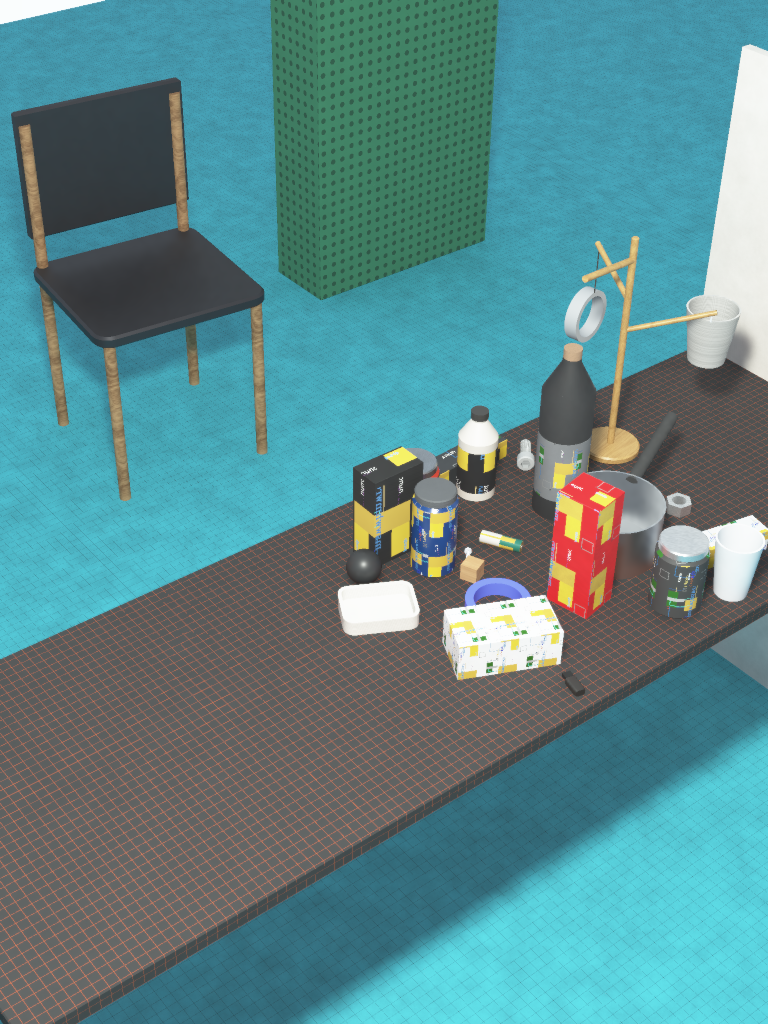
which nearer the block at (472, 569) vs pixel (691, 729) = block at (472, 569)
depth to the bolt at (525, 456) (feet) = 8.9
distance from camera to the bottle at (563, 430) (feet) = 8.2
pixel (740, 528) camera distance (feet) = 8.0
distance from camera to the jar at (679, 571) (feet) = 7.7
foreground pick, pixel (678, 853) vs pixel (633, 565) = pixel (633, 565)
